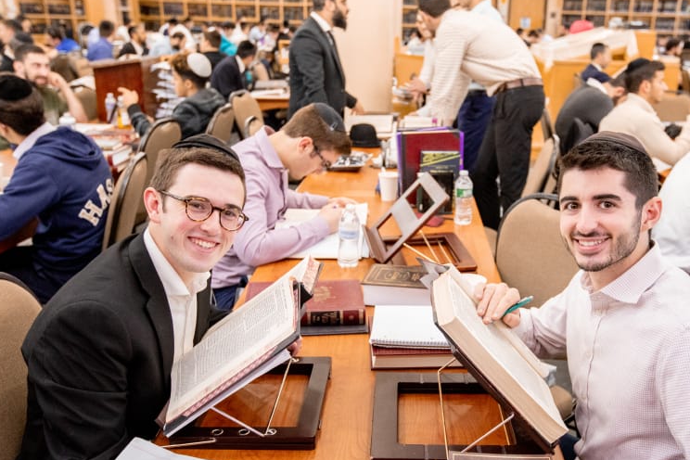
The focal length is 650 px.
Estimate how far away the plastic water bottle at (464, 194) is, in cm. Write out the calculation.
Edge pixels: (464, 169), (464, 225)
Actual span ≈ 24.6 cm
Span in pixels = 225 - 169 = 56 px
Distance = focal length * actual span / span in pixels = 650 * 24.6 / 56 = 285.5 cm
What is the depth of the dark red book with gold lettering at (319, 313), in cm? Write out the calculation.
Edge pixels: (246, 297), (362, 294)
Actual span ≈ 32.5 cm
Span in pixels = sqrt((362 - 246)^2 + (297 - 294)^2) = 116 px
Distance = focal length * actual span / span in pixels = 650 * 32.5 / 116 = 182.1 cm
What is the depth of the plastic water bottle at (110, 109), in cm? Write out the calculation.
Edge pixels: (111, 92), (111, 123)
Actual span ≈ 23.7 cm
Span in pixels = 123 - 92 = 31 px
Distance = focal length * actual span / span in pixels = 650 * 23.7 / 31 = 496.9 cm
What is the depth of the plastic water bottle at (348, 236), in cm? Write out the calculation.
Edge pixels: (348, 204), (348, 268)
Actual span ≈ 22.7 cm
Span in pixels = 268 - 204 = 64 px
Distance = focal length * actual span / span in pixels = 650 * 22.7 / 64 = 230.5 cm
